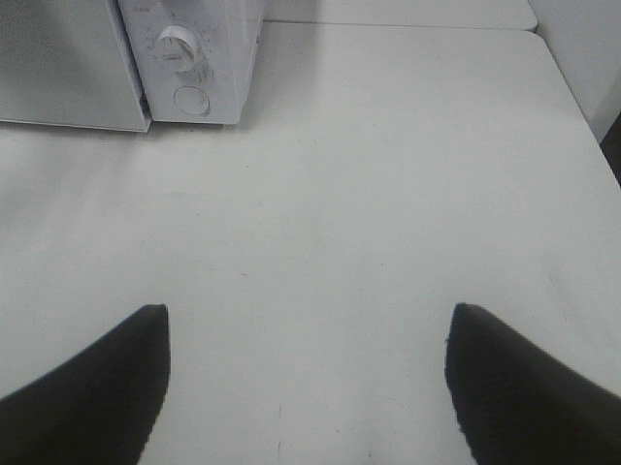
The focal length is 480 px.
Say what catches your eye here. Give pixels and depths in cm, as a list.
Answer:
- microwave [195, 40]: 44.0 cm

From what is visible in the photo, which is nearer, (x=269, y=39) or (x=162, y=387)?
(x=162, y=387)

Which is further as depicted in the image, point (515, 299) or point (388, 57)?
point (388, 57)

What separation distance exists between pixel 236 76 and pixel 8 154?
0.833ft

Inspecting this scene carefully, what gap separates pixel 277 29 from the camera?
67.4 centimetres

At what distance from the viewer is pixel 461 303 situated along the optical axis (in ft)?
1.310

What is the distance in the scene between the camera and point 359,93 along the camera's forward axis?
0.585 meters

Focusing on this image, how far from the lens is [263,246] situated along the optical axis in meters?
0.439

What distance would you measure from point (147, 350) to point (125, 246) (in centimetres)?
35.9

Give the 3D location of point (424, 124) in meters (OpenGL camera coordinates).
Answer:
(0.130, 0.103, -0.552)

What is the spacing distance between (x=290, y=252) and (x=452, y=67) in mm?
354

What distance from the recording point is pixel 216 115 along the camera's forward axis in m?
0.511

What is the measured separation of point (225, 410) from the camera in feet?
1.142

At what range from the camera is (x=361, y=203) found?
0.473 m

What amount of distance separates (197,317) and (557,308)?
29.6 cm

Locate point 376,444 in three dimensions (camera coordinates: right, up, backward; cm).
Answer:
(4.6, -15.8, -33.5)

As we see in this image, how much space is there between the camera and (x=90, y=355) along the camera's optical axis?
0.296 ft

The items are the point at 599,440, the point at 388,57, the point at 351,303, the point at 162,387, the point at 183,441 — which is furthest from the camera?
the point at 388,57
